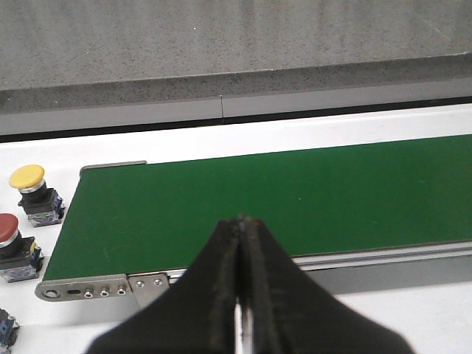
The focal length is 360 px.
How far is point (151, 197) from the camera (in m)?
0.392
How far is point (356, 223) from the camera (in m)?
0.350
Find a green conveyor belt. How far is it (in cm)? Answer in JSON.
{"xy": [138, 217], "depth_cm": 37.0}
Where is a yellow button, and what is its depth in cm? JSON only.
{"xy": [28, 175], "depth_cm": 42.0}
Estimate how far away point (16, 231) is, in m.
0.368
